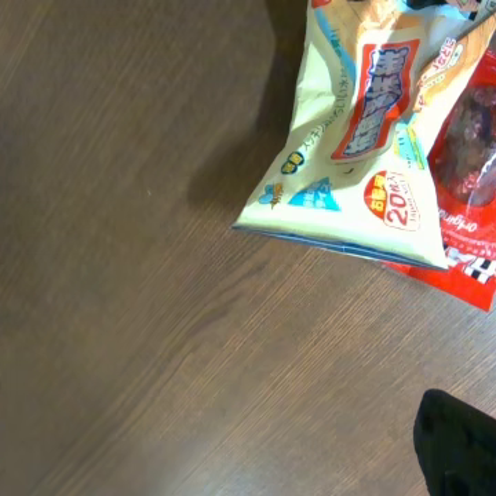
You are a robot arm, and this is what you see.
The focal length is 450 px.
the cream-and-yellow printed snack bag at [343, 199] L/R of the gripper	right
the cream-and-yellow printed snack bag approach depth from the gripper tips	18.9 cm
